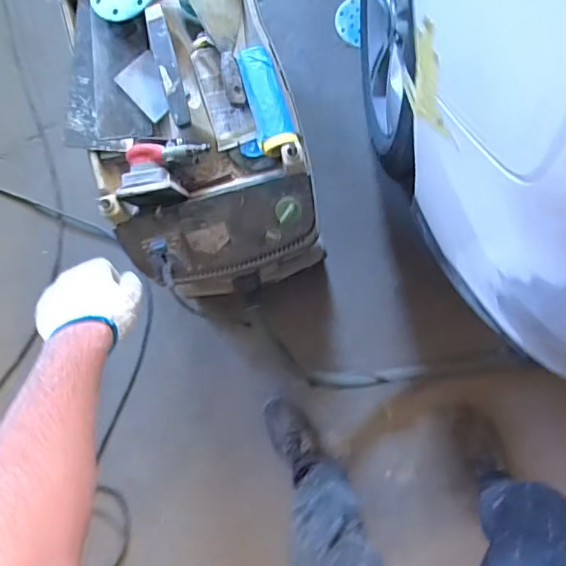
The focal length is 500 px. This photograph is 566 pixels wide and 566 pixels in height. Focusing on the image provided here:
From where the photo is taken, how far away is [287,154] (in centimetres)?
74.1

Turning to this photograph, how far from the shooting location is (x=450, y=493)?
1.09 metres

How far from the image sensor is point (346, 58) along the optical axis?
1256 millimetres

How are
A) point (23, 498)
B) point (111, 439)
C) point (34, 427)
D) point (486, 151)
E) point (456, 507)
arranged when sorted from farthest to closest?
point (111, 439), point (456, 507), point (486, 151), point (34, 427), point (23, 498)

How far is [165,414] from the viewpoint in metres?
1.22

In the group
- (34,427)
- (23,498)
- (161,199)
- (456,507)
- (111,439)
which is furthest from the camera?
(111,439)

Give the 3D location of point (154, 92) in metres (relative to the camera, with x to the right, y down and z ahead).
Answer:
(-0.206, -0.307, 0.798)

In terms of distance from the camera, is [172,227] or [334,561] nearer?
[334,561]

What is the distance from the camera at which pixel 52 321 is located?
0.48m

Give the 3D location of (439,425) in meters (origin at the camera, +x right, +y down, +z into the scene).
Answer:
(0.359, 0.326, 1.139)

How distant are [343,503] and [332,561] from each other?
0.13 metres

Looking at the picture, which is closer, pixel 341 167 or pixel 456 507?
pixel 456 507

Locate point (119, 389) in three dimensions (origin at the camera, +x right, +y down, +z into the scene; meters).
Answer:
(-0.404, 0.262, 1.222)

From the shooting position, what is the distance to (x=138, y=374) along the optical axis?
1.23 m

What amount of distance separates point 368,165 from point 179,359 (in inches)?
26.33

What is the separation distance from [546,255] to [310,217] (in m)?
0.37

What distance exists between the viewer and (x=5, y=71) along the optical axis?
1377 millimetres

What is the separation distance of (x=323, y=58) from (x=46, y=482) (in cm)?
124.7

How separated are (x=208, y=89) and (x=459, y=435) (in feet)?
2.96

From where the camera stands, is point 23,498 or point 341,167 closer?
point 23,498

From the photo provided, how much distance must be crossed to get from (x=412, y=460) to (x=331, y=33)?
42.75 inches

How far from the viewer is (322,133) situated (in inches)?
50.18

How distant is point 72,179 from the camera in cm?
132.9
